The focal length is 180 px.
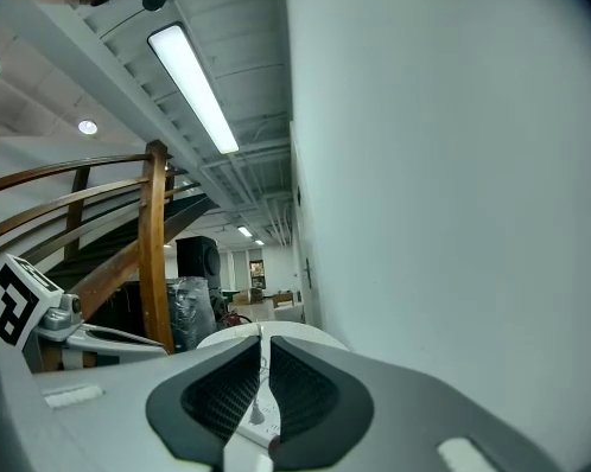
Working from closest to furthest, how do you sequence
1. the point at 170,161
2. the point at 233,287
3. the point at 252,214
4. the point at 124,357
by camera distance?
the point at 124,357 → the point at 170,161 → the point at 252,214 → the point at 233,287

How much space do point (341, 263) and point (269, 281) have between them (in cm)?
346.3

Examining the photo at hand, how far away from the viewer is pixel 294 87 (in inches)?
34.79

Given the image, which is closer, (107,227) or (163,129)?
(163,129)

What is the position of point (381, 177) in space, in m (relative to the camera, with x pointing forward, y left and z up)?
(0.305, -0.153, 0.104)

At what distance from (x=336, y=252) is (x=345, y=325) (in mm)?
274

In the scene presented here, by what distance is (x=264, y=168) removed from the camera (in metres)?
2.226

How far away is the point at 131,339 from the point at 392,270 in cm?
40.6

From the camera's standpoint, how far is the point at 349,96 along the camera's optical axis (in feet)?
1.116

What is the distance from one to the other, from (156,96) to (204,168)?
39.76 inches

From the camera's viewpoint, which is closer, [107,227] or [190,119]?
[190,119]

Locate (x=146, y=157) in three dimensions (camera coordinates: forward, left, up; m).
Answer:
(1.141, 1.213, 0.699)

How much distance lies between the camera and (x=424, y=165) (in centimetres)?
19.9

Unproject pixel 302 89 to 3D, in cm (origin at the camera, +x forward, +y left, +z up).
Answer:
(73.0, -5.3, 68.6)

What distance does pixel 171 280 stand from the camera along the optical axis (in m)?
1.486

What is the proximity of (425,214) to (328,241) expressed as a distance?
58.1cm

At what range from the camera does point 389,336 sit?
31.0cm

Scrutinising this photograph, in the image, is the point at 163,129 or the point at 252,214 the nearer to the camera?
the point at 163,129

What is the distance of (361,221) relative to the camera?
0.421 m

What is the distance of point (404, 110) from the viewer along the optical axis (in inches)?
8.08

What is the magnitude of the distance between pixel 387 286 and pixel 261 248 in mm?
3940

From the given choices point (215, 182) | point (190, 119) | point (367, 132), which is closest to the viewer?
point (367, 132)

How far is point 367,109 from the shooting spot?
29.3 cm
